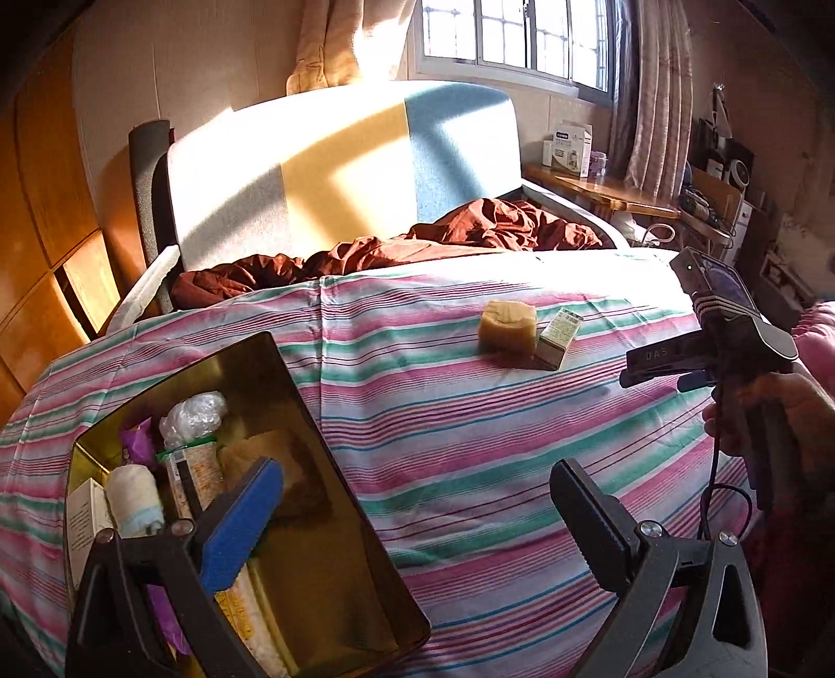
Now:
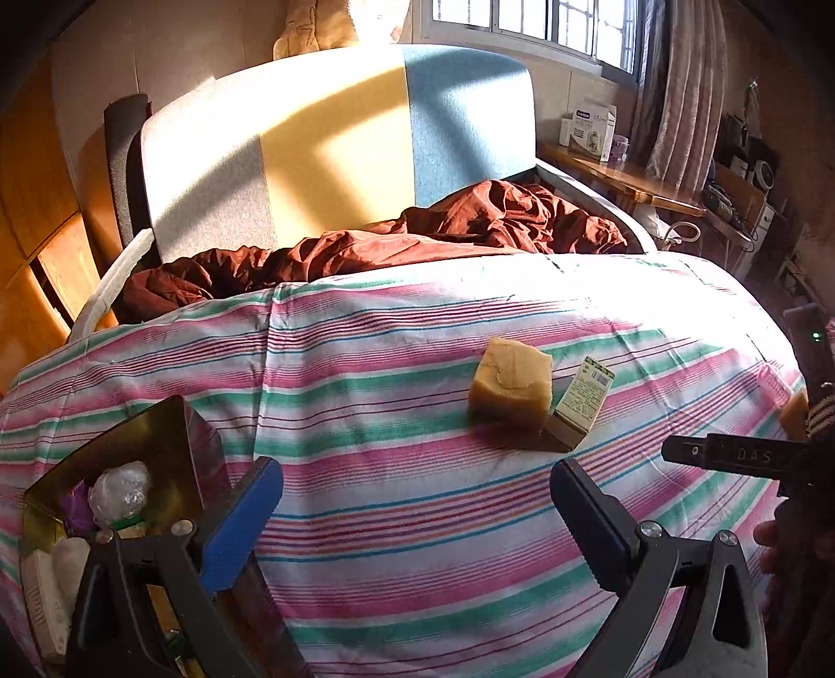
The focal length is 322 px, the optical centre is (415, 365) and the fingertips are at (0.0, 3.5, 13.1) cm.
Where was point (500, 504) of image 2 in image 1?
[510, 399]
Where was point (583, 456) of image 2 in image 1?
[566, 373]
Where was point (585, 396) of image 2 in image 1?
[561, 329]
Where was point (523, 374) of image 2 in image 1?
[515, 314]
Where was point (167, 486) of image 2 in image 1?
[235, 419]
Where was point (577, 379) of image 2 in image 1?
[555, 320]
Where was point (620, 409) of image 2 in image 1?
[593, 347]
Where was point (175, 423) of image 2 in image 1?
[258, 353]
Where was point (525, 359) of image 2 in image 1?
[516, 307]
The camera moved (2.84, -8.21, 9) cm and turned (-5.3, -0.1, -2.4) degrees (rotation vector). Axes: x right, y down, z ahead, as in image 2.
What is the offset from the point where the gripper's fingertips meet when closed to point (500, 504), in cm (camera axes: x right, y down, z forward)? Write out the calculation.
In image 1: (510, 399)
Lens distortion: too large to triangulate
Depth by eye: about 19.0 cm
Right of the camera: about 5.6 cm
Down from the camera: about 9.1 cm
Offset = (right, down, depth) - fingertips = (5.6, 9.1, 19.0) - (0.0, 3.5, 13.1) = (5.6, 5.6, 5.9) cm
Between the fingers? no
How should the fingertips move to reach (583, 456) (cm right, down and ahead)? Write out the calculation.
In image 1: (566, 373)
Lens distortion: too large to triangulate
Depth by eye: about 21.2 cm
Right of the camera: about 12.7 cm
Down from the camera: about 6.9 cm
Offset = (right, down, depth) - fingertips = (12.7, 6.9, 21.2) - (0.0, 3.5, 13.1) = (12.7, 3.4, 8.1) cm
Between the fingers? no
